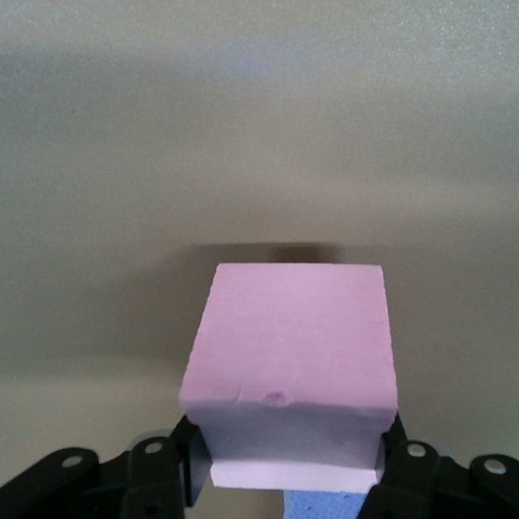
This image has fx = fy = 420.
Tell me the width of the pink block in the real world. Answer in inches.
2.4 inches.
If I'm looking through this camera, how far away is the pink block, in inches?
4.7 inches.
